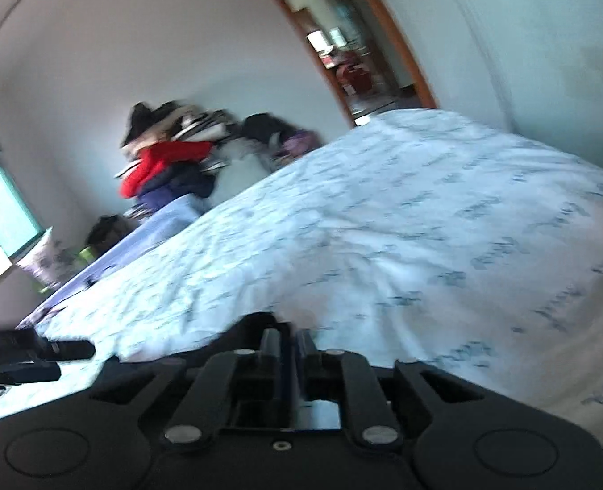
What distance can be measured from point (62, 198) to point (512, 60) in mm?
3633

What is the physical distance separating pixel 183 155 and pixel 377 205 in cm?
196.7

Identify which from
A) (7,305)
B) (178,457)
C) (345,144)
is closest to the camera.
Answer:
(178,457)

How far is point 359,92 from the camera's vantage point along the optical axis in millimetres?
3826

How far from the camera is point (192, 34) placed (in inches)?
86.39

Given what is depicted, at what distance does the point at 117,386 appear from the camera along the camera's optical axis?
6.8cm

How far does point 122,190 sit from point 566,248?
2.58 metres

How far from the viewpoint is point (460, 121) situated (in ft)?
1.37

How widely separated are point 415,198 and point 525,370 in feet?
0.73

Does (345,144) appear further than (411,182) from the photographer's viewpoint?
Yes

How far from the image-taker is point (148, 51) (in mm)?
2239

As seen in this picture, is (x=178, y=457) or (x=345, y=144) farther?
(x=345, y=144)

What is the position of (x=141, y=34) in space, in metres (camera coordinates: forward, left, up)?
(2.165, 1.307, 1.805)

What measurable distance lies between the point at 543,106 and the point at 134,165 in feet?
8.21

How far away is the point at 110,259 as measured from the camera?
4.511 feet

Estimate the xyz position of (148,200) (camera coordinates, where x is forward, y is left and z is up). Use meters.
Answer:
(2.015, 0.992, 0.301)

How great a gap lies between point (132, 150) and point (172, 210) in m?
1.38

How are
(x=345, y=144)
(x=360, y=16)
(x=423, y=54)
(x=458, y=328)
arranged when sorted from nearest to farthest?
(x=458, y=328), (x=345, y=144), (x=423, y=54), (x=360, y=16)

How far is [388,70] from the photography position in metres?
3.54

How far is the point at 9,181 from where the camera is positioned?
2197 mm

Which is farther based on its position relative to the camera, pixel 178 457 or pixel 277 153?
pixel 277 153

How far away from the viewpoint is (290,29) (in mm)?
2203

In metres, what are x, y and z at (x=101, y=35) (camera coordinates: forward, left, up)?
(2.128, 1.720, 1.898)
